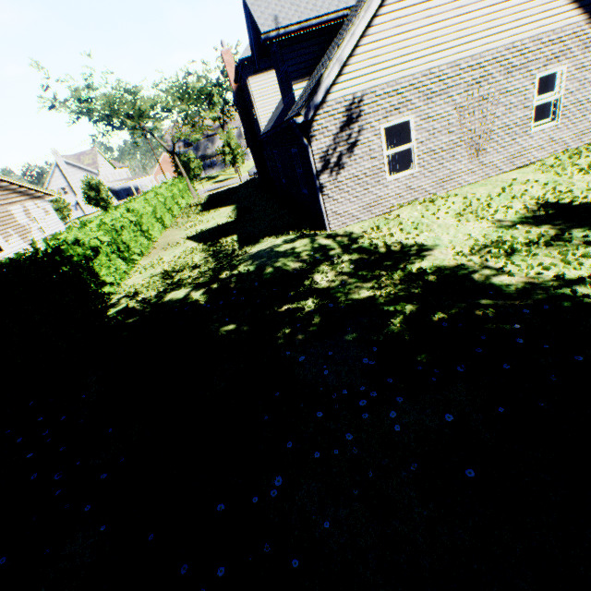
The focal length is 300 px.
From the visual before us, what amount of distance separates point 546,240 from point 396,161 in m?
5.11

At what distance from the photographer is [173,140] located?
31.2 meters

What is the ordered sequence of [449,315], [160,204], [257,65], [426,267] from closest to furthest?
1. [449,315]
2. [426,267]
3. [257,65]
4. [160,204]

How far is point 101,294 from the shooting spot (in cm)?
1015

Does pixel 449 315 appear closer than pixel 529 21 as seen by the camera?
Yes

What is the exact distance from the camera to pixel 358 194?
9.27 m

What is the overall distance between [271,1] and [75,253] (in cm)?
964

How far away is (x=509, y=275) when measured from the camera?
5184 mm

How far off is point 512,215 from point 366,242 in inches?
137

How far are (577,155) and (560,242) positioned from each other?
5980 millimetres

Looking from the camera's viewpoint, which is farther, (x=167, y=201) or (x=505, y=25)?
(x=167, y=201)

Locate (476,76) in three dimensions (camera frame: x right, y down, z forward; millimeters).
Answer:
(5229, -6320, 8516)

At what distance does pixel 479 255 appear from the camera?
19.9 feet

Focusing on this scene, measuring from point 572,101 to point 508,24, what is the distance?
3.47 metres

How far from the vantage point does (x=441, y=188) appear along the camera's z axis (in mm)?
9750

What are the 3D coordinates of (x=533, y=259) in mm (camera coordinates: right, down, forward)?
(4353, -668, 5410)

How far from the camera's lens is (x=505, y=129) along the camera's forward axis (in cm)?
934

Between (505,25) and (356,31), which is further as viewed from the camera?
(505,25)

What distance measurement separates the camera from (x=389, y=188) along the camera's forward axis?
30.8 ft

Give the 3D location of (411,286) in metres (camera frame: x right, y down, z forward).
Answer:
(2.26, -0.17, 5.77)

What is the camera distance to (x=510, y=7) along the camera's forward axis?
7.96 m

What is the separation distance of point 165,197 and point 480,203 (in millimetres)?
21958

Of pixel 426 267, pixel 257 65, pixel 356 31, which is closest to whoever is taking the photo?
pixel 426 267
